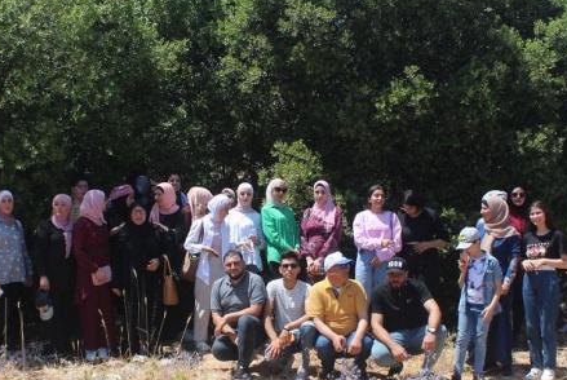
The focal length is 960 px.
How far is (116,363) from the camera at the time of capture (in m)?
8.91

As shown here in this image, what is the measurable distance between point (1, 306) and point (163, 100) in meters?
3.37

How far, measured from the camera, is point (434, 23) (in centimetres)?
1127

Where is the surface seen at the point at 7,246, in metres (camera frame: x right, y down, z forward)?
(-2.61, 0.53, 8.99)

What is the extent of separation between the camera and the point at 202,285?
947 cm

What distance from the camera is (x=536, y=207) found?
884cm

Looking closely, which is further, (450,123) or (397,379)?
(450,123)

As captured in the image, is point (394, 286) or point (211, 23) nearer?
point (394, 286)

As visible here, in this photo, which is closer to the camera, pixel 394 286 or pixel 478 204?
pixel 394 286

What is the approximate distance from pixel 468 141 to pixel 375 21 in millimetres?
1750

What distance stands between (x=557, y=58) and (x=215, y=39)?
4.08 metres

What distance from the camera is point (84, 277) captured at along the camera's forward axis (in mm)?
9220

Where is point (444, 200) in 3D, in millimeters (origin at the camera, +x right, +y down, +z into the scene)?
(1878, 130, 11243)

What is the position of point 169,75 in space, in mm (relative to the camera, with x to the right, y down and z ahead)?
(-1349, -1353, 11402)

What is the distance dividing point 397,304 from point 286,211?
1.67 metres

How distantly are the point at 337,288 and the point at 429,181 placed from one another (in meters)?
3.41

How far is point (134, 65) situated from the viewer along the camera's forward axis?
1070 cm

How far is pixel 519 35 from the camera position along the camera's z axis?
1172cm

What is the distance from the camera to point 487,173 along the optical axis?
11.3m

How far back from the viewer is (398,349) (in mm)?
8092

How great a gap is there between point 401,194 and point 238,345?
359 cm
